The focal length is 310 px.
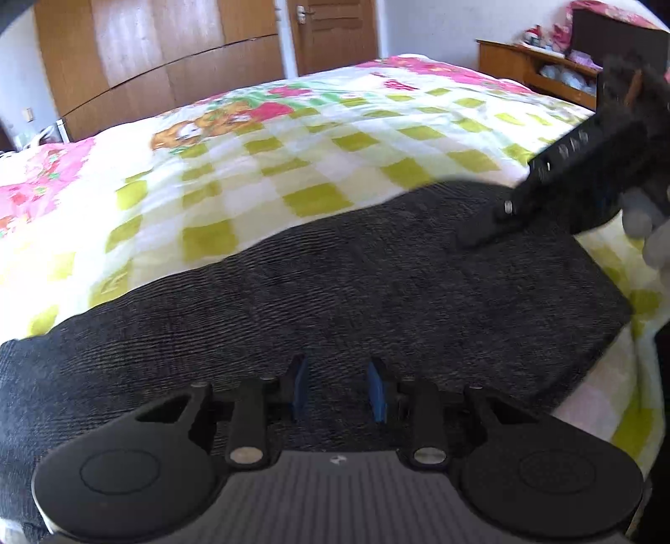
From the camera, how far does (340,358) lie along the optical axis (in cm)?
15.8

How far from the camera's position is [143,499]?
0.131 feet

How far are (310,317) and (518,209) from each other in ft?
0.431

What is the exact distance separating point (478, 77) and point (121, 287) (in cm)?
117.8

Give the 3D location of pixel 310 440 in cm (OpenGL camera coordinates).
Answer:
(-1.3, -7.2, -13.5)

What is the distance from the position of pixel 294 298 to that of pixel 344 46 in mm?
3240

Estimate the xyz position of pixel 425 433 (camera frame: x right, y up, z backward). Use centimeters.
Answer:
(2.1, -3.5, -6.8)

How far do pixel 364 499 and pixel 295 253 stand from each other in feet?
0.546

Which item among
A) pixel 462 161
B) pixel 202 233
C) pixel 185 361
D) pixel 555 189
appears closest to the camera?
pixel 555 189

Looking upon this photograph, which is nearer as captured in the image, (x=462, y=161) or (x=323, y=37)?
(x=462, y=161)

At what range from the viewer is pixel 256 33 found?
1592 mm

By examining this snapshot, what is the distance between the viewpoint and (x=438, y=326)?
0.568ft

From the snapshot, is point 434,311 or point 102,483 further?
point 434,311

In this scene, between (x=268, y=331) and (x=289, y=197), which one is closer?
(x=268, y=331)

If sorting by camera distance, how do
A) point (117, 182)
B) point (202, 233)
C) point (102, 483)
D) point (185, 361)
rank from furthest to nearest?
point (117, 182) → point (202, 233) → point (185, 361) → point (102, 483)

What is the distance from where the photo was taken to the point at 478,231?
0.171 m

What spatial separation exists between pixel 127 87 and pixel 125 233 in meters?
2.053

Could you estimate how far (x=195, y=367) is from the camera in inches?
6.55

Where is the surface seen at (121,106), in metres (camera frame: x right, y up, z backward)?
(-1.478, 1.245, -1.474)

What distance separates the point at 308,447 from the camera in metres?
0.133

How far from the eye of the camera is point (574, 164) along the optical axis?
11.0 centimetres

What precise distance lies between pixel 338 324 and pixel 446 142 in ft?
1.142

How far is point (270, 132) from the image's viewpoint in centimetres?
48.2
